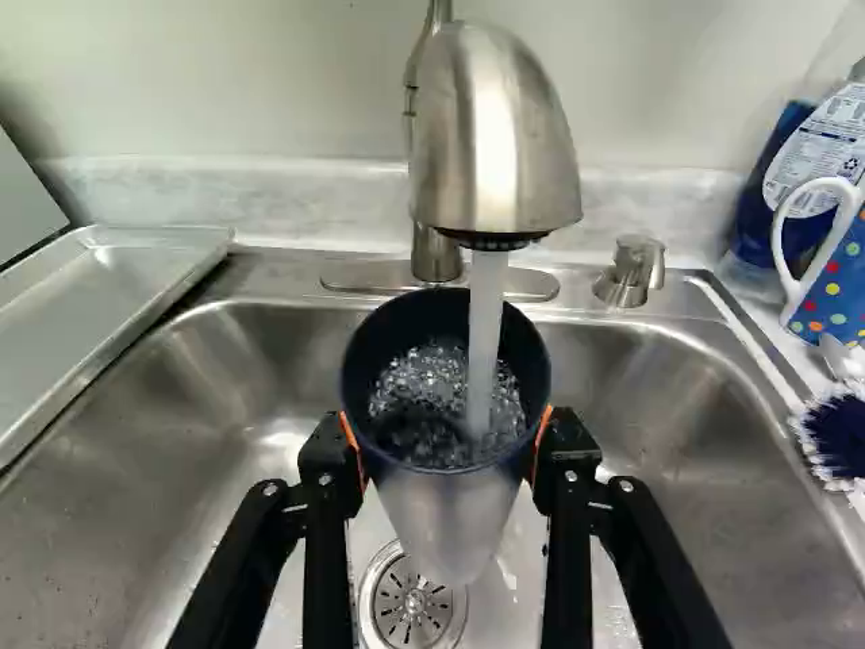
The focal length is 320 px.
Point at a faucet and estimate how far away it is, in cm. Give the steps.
Location: (623, 284)
Edge pixels: (617, 305), (652, 238)
Apparent span = sqrt((652 - 617)^2 + (305 - 238)^2) = 76 px
Actual span ≈ 7.0 cm
Depth = focal length * actual span / apparent span = 320 * 7.0 / 76 = 29.5 cm
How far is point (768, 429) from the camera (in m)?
0.23
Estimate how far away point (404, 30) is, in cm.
29.7
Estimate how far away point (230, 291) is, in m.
0.35
